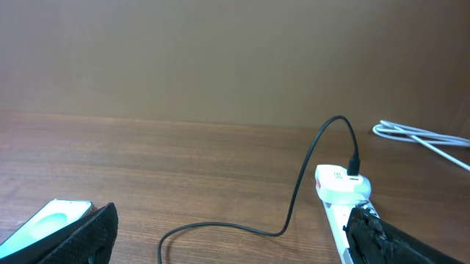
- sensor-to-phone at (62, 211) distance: 332 millimeters.
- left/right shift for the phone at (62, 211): 240 millimeters to the left.
